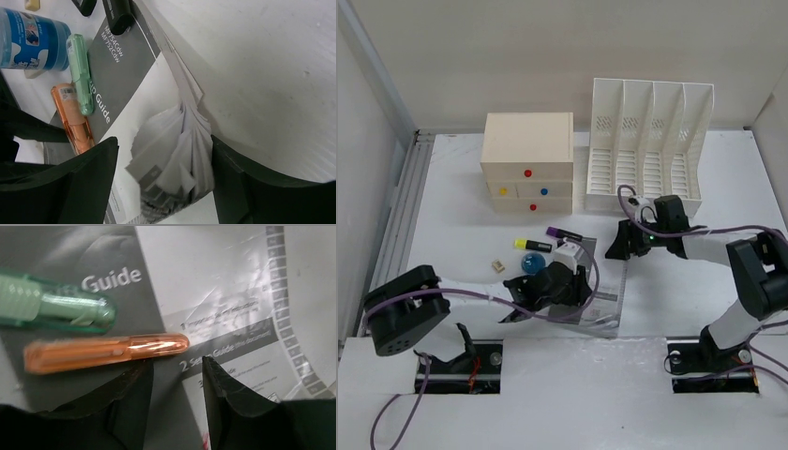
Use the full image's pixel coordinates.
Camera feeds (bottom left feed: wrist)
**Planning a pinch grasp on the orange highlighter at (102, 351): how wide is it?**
1.4 cm.

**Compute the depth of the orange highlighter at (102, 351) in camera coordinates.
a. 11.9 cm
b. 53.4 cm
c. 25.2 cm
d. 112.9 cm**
a

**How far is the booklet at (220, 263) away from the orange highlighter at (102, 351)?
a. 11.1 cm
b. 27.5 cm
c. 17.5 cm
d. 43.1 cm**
a

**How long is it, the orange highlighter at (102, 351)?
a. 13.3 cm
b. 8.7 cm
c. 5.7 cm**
b

